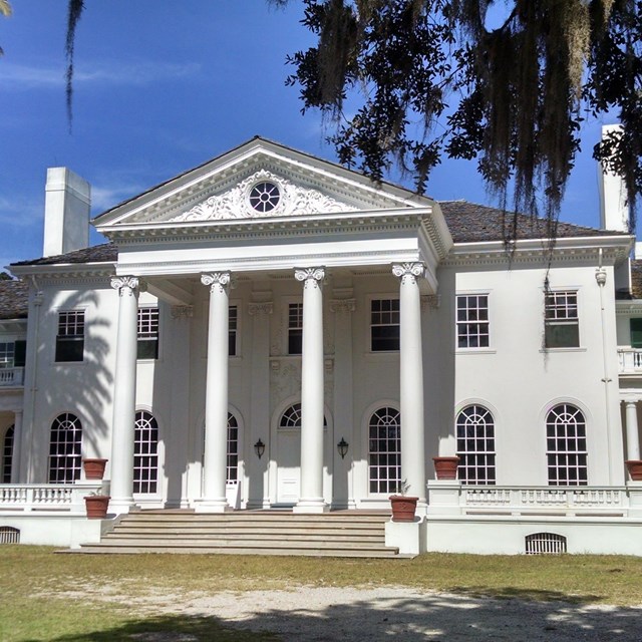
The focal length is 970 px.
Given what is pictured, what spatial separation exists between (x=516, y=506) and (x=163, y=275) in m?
11.5

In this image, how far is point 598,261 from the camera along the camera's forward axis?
93.9 feet

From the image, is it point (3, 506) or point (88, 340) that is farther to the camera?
point (88, 340)

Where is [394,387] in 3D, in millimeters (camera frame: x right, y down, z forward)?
(2240, 2026, 29562)

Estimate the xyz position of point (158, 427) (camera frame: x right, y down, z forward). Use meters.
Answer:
(-5.17, 3.41, 31.08)

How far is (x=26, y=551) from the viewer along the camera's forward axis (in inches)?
958

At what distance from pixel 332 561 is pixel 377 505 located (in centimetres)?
796

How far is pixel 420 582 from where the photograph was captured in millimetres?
17672

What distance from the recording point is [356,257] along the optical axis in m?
26.3

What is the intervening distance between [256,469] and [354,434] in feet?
10.8

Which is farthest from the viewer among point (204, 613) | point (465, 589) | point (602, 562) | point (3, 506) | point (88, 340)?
point (88, 340)

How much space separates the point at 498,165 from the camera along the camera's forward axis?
8.40 m

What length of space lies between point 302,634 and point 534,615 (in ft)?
12.1

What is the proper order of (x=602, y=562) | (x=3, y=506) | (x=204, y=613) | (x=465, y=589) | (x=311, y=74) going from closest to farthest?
1. (x=311, y=74)
2. (x=204, y=613)
3. (x=465, y=589)
4. (x=602, y=562)
5. (x=3, y=506)

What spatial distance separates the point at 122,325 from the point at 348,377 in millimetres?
6991

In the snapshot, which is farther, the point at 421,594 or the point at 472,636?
the point at 421,594

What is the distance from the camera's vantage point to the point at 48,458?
105 ft

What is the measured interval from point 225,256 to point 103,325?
269 inches

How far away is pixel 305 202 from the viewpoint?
1057 inches

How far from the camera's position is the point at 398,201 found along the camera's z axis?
2591cm

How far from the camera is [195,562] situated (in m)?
20.9

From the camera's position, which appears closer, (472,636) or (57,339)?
(472,636)

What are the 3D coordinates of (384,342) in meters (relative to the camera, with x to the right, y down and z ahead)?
(1.96, 0.66, 29.89)
